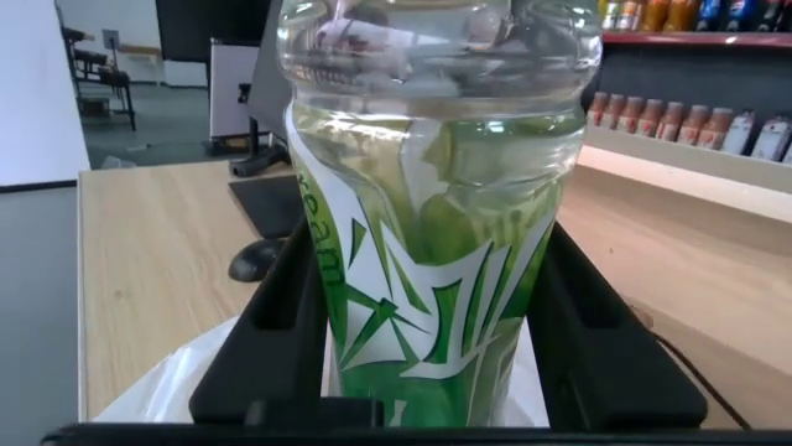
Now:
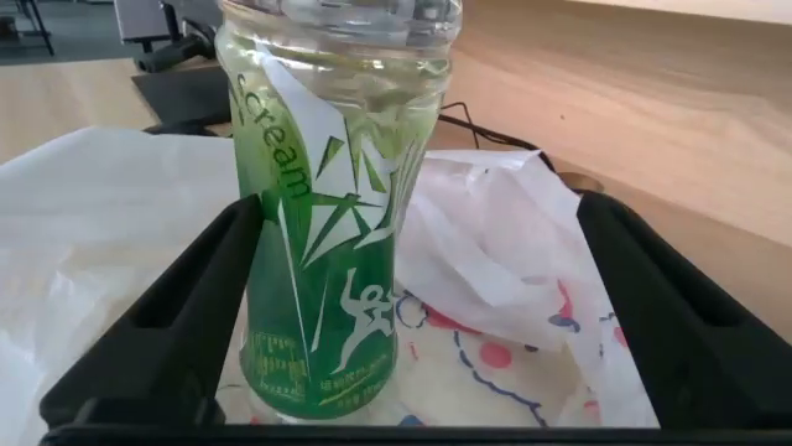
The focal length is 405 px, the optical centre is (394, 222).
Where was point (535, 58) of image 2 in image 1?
[586, 198]
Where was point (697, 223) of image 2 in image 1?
[748, 366]
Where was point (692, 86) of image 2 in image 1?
[733, 240]
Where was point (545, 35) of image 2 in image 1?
[595, 180]
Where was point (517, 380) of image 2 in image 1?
out of view
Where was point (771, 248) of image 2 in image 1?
out of view
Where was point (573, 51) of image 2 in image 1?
[621, 197]
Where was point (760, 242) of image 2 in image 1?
out of view
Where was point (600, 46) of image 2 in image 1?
[646, 196]
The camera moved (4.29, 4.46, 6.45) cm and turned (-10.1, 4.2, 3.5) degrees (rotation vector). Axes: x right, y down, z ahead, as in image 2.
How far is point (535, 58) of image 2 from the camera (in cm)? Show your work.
Same point in image 1: (586, 198)
Lens distortion: small
Without the rotation = (586, 198) rotated by (10.1, -4.2, -3.5) degrees = (552, 116)
Disparity in y = 116 - 58 = 58 px
Pixels from centre = 116 - 222 = -106 px
Depth = (focal length · move down - pixels from centre · move ahead) / disparity = (405 · 4.46 - (-106) · 6.45) / 58 = (1806.3 - (-683.7)) / 58 = 2490 / 58 = 42.9 cm
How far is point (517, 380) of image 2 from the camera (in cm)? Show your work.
Same point in image 1: out of view, so can't triangulate
Depth by eye ≈ 20.8 cm
